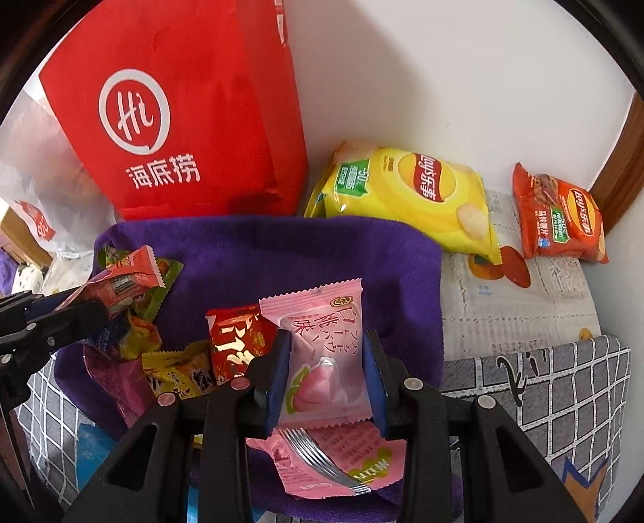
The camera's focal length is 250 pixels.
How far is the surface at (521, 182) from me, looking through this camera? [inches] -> around 8.7 in
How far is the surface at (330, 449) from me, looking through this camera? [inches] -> around 3.4 in
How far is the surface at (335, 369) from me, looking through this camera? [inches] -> around 3.8 in
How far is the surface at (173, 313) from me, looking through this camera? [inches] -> around 7.5 in
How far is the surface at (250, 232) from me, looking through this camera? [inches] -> around 8.1 in
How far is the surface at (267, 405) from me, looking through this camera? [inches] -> around 2.8 in
